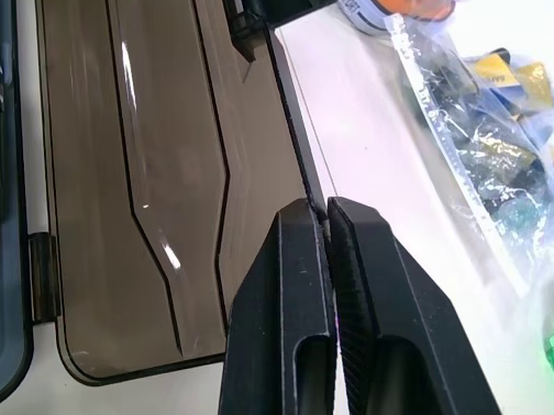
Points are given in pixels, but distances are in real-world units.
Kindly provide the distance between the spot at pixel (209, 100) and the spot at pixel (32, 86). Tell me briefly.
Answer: Around 3.0 in, point to point.
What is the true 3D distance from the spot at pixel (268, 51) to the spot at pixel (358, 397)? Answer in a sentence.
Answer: My estimate is 3.7 in.
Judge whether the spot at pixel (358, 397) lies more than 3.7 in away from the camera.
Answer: no
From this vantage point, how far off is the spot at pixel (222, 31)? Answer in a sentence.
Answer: I'd estimate 5.2 in.
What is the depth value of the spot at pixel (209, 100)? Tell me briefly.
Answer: Roughly 5.3 in.
